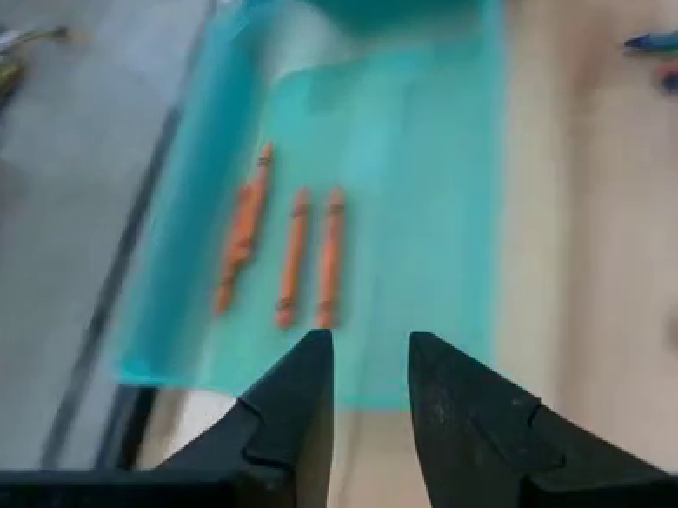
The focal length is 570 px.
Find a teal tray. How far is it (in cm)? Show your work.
Location: (421, 148)
Edges: (170, 160), (502, 179)
Size in pixels = sqrt((502 - 170)**2 + (179 - 160)**2) = 333 px
Physical size ~ 19.9 cm
Distance from the camera = focal length * physical size / size in pixels = 570 * 19.9 / 333 = 34.1 cm
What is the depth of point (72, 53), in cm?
239.3
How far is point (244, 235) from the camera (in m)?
0.359
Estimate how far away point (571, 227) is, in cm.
27.6
